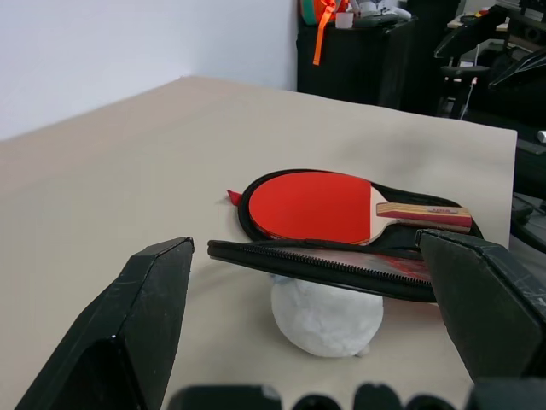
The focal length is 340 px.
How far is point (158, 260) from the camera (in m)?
0.078
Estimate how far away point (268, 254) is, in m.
0.174
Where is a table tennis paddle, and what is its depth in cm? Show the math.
Location: (350, 211)
Endpoints: (249, 201), (470, 217)
Span in pixels = sqrt((470 - 249)^2 + (217 - 201)^2) = 222 px
Actual span: about 23.9 cm
Distance = focal length * actual span / span in pixels = 340 * 23.9 / 222 = 36.6 cm
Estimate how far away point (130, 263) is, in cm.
7.6
